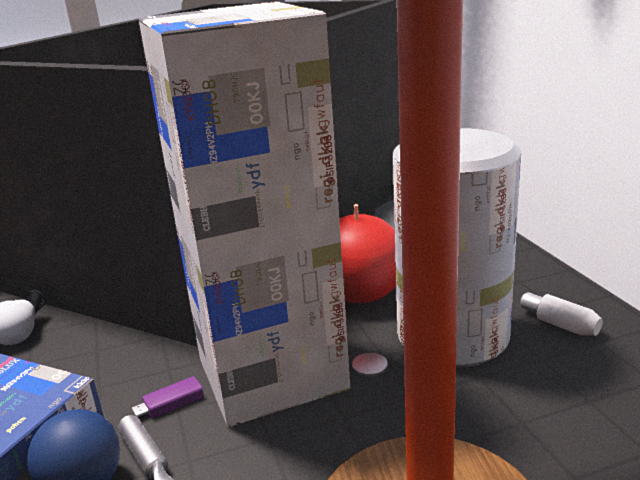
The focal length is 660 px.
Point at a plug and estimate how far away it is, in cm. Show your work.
Pixel: (563, 314)
Endpoints: (521, 299), (600, 327)
Size in the image = sqrt((600 - 521)^2 + (327 - 299)^2) = 84 px
Actual size ≈ 4.9 cm
Depth = focal length * actual size / size in the image = 660 * 4.9 / 84 = 38.5 cm
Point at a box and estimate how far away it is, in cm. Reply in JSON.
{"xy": [254, 198], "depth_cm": 29.7}
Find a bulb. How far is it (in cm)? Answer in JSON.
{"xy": [19, 317], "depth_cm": 41.6}
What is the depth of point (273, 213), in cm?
30.3
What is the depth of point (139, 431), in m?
0.33
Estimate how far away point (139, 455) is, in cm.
31.3
